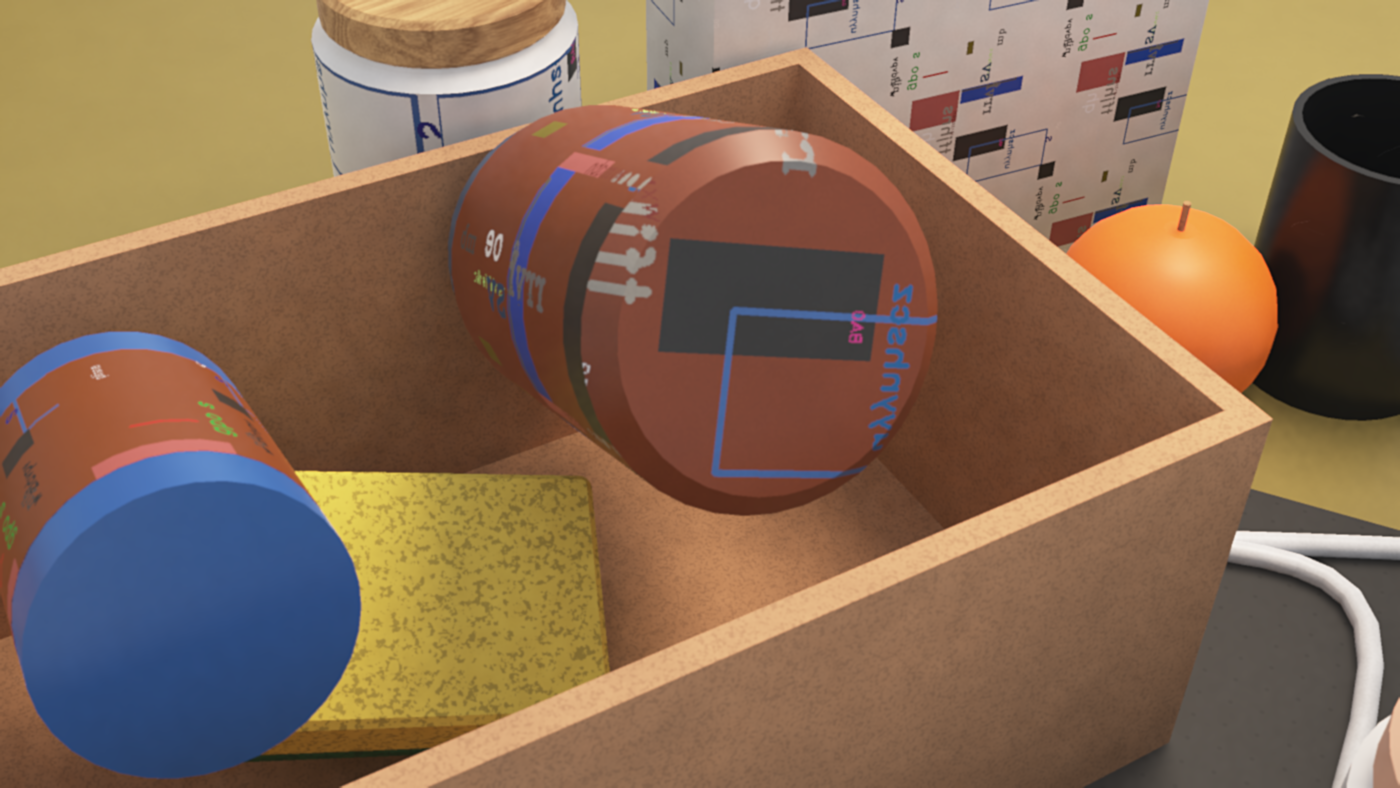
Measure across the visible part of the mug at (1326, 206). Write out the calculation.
Real size ≈ 11.4 cm
Edges: (1326, 79), (1326, 417)
Size in the image = 417 - 79 = 338 px
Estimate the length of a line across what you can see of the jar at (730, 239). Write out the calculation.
Real size ≈ 8.2 cm
Edges: (585, 436), (809, 134)
Size in the image = √((809 - 585)² + (436 - 134)²) = 376 px
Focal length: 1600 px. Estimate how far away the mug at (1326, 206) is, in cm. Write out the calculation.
Distance = focal length · real size / size in the image = 1600 · 11.4 / 338 = 54.0 cm
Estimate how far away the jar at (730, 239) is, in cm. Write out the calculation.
Distance = focal length · real size / size in the image = 1600 · 8.2 / 376 = 34.9 cm
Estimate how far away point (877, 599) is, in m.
0.33
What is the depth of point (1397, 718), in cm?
29.3
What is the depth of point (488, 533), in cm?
42.1
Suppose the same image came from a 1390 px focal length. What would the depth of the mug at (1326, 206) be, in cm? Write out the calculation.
Distance = focal length · real size / size in the image = 1390 · 11.4 / 338 = 46.9 cm
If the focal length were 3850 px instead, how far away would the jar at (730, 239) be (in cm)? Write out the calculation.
Distance = focal length · real size / size in the image = 3850 · 8.2 / 376 = 84.0 cm
